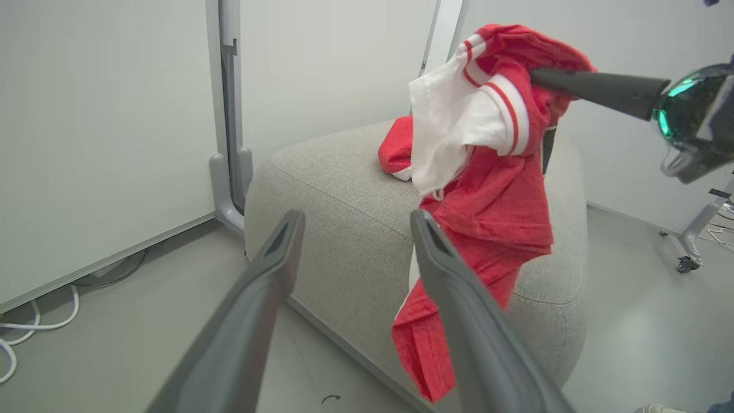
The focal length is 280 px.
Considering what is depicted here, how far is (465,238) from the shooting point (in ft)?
0.806

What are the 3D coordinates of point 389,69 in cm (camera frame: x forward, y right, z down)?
(118.9, 9.3, -55.1)

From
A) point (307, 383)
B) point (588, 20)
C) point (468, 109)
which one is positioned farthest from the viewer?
point (588, 20)

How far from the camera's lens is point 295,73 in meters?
0.792

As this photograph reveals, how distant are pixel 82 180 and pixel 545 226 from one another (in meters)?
0.703

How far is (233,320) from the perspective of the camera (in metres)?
0.064

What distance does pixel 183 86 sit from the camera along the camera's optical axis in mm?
565

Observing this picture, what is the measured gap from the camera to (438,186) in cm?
24.8

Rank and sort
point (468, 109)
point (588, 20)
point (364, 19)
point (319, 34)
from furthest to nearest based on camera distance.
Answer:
point (588, 20), point (364, 19), point (319, 34), point (468, 109)

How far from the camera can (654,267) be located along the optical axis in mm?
1015

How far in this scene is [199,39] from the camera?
0.555 metres

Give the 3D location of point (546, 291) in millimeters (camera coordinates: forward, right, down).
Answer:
(305, 198, 103)

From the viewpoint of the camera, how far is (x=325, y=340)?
57.2 cm

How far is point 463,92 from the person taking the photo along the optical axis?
0.226 m

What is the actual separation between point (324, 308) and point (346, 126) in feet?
2.616

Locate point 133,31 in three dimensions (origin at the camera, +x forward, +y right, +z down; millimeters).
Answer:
(461, -403, -288)

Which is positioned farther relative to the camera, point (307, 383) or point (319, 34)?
point (319, 34)

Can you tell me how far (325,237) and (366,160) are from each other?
0.507 feet

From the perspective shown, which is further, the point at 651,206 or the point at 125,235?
the point at 651,206

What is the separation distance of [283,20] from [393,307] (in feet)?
2.345

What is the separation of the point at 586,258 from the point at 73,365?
83.6 centimetres

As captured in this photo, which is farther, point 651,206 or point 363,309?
point 651,206

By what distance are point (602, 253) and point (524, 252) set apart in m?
1.103
